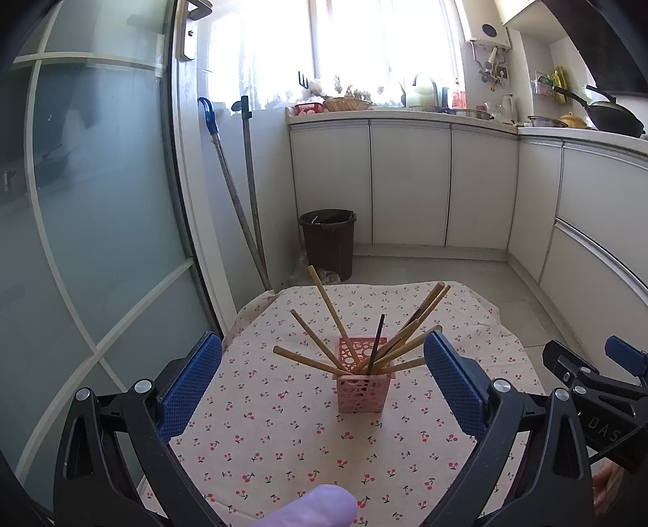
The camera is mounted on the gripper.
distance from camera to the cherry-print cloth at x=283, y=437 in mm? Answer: 293 mm
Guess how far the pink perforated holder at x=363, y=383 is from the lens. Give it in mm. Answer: 284 mm
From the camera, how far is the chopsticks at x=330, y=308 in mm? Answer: 343 mm
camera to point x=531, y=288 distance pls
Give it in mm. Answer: 912 mm
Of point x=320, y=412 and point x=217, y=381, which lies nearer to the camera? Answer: Point x=320, y=412
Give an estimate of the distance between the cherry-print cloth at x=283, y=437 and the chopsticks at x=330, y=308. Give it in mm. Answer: 205 mm
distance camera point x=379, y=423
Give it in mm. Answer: 305 mm
